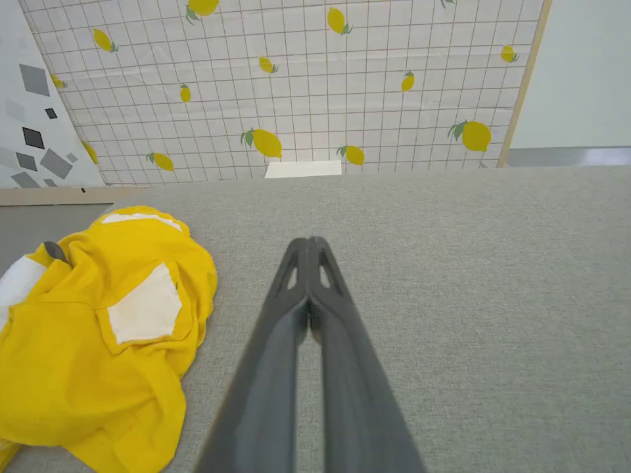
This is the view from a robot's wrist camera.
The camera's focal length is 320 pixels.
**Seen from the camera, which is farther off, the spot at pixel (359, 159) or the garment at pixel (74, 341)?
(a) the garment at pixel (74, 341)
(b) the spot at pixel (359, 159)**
(b)

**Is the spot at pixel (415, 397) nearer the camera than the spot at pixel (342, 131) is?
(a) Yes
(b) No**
(a)

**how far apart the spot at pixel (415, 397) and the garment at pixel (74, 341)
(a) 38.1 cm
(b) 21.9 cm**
(b)

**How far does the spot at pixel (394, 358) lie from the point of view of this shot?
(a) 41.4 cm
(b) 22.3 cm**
(b)

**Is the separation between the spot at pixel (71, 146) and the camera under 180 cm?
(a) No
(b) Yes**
(b)

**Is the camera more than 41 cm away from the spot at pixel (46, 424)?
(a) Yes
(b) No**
(b)

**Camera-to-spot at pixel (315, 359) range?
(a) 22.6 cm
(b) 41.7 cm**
(a)

